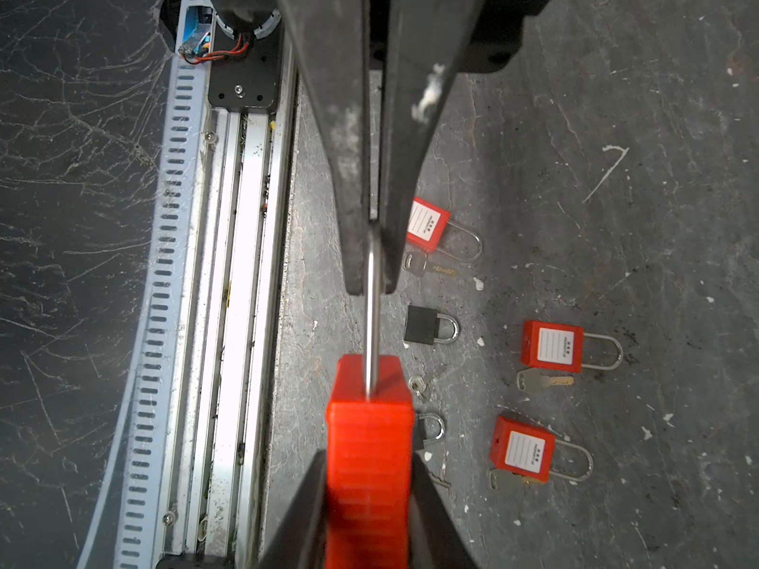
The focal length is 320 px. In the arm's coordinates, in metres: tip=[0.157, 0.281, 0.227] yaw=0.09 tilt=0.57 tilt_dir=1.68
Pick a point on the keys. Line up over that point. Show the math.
Keys: pixel (531, 381)
Where the gripper would land: (362, 466)
Offset right in the image ≈ 0.156 m
Offset up in the image ≈ -0.015 m, ignoring height (the point only appears above the landing spot because of the viewpoint)
Image right, in the arm's axes = (cos(yaw), sin(yaw)) = (cos(0.09), sin(0.09)) = (0.996, 0.090)
Image up, in the arm's axes = (-sin(yaw), cos(yaw)) = (-0.090, 0.996)
Move = offset right * image right + offset up * image up = 0.156 * (0.996, 0.090) + (-0.015) * (-0.090, 0.996) = (0.157, -0.001) m
New position = tip + move = (0.157, 0.281) + (0.157, -0.001) = (0.314, 0.280) m
Length of the move = sqrt(0.157^2 + (-0.001)^2) = 0.157 m
Lined up before the move (within 0.02 m)? 0.157 >= 0.02, so no
